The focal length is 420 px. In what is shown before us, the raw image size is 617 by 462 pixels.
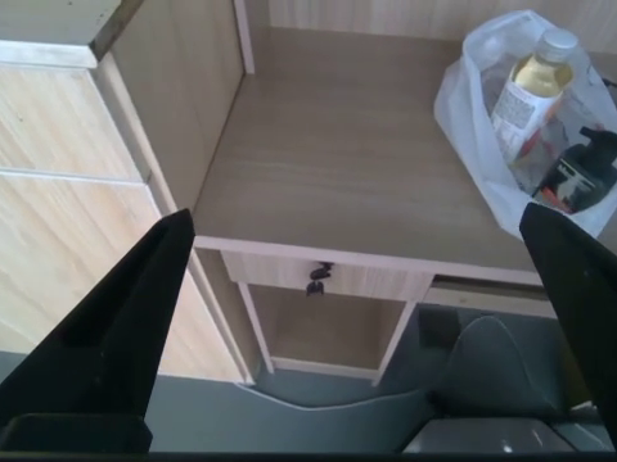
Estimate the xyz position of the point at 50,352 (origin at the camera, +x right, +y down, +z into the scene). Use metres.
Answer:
(-0.047, 0.022, 0.078)

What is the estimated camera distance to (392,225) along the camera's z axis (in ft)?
1.680

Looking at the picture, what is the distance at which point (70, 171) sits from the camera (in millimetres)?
409

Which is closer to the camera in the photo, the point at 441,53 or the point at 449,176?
the point at 449,176

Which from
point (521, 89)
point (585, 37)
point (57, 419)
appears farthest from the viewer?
point (585, 37)

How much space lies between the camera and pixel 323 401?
104.7 centimetres

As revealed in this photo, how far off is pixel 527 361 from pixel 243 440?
0.738 m

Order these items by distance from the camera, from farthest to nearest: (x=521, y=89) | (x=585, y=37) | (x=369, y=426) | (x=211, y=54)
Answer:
(x=369, y=426), (x=585, y=37), (x=211, y=54), (x=521, y=89)

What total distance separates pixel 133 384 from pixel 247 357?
33.89 inches

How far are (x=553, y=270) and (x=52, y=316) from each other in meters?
0.837

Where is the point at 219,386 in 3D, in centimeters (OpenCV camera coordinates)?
(-22.7, 39.3, 107.1)

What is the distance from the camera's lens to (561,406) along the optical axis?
1023 millimetres

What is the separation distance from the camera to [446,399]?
1.040 metres

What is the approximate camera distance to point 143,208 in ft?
1.457

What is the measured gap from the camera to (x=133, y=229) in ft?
1.578

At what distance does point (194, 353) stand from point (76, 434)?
0.820 m

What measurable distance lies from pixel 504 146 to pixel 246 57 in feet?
1.294

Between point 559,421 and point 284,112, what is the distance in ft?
3.180

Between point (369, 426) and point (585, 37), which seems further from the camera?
point (369, 426)

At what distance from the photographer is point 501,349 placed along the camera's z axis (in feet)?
3.624

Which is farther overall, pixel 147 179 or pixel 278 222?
pixel 278 222

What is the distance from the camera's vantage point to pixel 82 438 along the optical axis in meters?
0.066

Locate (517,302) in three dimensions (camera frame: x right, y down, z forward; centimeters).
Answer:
(27.8, 9.6, 56.8)
